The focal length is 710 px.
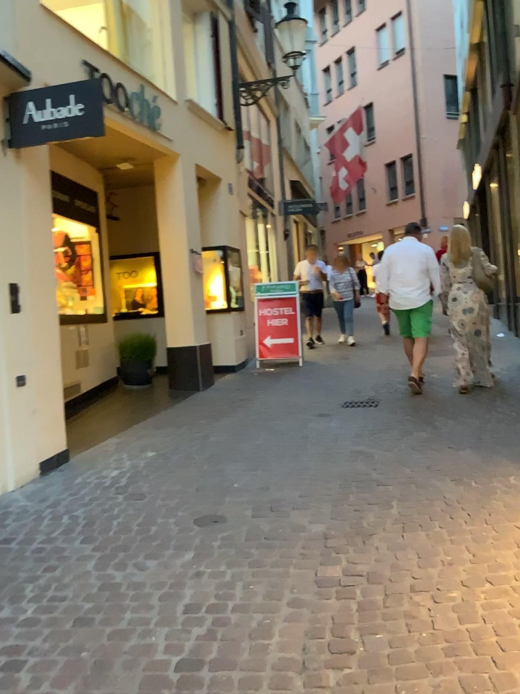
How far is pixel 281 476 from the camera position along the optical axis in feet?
15.2

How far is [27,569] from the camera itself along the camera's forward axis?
3.43 m

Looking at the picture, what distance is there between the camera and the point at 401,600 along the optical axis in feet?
9.47

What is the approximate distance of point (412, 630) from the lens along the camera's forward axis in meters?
2.66

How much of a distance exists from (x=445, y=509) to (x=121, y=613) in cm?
176

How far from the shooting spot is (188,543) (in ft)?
12.0

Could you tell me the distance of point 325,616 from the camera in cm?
283

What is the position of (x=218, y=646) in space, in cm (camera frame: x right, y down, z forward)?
(-15, 109, 267)

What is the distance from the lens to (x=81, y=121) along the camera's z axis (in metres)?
4.76

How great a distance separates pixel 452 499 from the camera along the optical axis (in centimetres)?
393

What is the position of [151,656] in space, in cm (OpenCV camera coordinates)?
(-39, 110, 262)

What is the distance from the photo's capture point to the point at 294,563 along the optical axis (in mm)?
3339

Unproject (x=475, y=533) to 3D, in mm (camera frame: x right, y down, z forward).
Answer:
(1020, 878, 3443)
